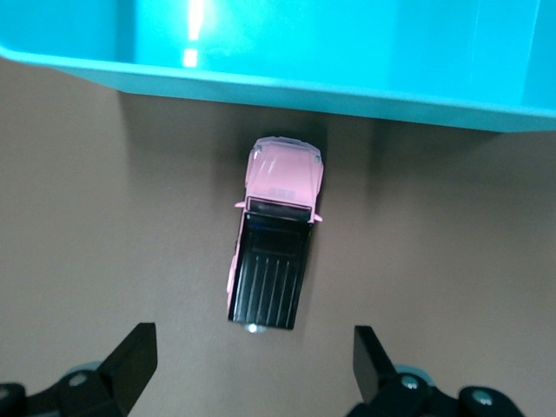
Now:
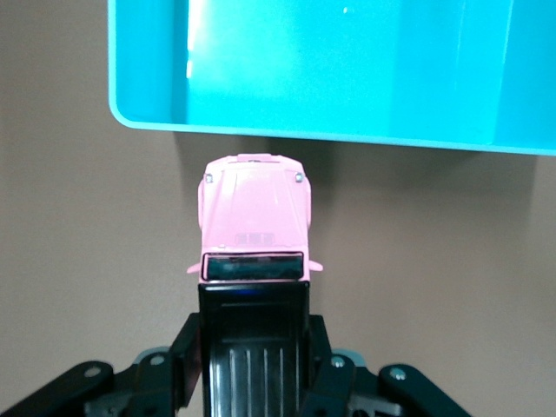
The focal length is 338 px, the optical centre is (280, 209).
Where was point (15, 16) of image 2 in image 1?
out of view
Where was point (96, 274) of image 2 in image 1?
[27, 264]
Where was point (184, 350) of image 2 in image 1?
on the gripper
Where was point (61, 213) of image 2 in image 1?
out of view
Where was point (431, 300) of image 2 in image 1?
[431, 313]
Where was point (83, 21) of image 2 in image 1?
out of view
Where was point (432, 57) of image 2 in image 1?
[443, 15]
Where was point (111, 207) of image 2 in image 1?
[46, 184]
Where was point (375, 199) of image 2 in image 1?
[367, 187]
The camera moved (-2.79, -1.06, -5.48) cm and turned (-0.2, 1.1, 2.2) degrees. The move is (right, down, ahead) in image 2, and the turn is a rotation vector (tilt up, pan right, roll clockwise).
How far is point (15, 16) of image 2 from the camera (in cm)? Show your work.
Match in image 1: out of view, so can't triangulate
Depth by eye ≈ 27.1 cm
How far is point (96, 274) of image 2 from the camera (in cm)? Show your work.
Match in image 1: (27, 264)
Lens distortion: small
Corrected for the turn = (27, 264) rotated by (0.2, -1.1, -2.2) degrees = (19, 274)
Disparity in x = 19 - 96 = -77 px
Pixels from centre = 19 - 280 = -261 px
Depth = (focal length · move right - pixels from centre · move ahead) / disparity = (338 · (-2.79) - (-261) · (-5.48)) / (-77) = (-943.02 - 1430.28) / (-77) = -2373.3 / (-77) = 30.8 cm
